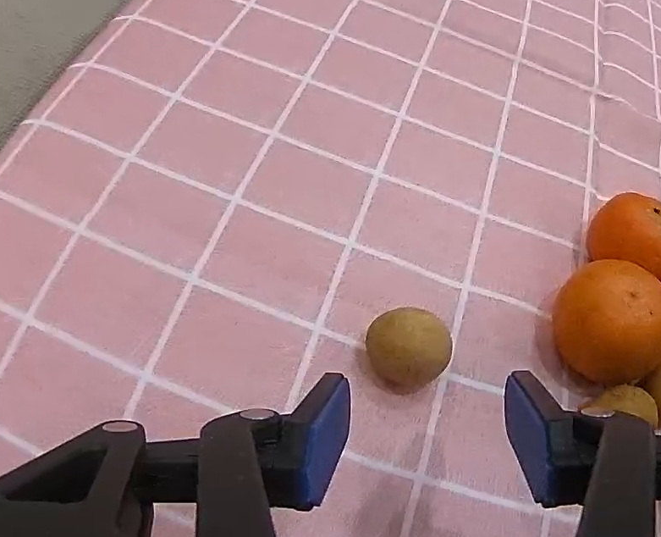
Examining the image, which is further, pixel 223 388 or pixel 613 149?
pixel 613 149

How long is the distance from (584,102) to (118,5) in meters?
0.255

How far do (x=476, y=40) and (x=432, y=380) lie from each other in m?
0.202

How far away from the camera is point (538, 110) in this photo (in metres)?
0.300

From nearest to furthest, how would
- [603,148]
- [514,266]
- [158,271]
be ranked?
1. [158,271]
2. [514,266]
3. [603,148]

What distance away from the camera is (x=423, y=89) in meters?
0.290

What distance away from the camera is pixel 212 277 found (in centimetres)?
21.9

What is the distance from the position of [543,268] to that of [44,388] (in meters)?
0.193

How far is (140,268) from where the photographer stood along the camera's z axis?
215 mm

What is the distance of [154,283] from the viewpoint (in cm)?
21.3

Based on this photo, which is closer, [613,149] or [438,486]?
[438,486]

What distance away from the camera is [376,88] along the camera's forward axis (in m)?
0.284

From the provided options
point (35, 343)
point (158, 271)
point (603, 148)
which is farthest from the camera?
point (603, 148)

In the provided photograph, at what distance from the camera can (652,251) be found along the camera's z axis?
0.732ft

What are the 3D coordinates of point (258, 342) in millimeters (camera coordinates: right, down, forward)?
(-24, 25, 209)

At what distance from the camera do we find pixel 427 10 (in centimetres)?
32.5

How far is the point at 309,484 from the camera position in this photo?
0.335 ft

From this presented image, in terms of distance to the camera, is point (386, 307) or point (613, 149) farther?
point (613, 149)

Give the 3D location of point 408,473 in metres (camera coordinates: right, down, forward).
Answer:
(0.023, 0.066, 0.195)

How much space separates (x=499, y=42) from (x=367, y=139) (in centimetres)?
11.7

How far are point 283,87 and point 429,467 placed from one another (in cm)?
17.2

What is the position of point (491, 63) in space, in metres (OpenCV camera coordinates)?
(0.083, -0.108, 0.312)

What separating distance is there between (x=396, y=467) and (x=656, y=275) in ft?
0.414
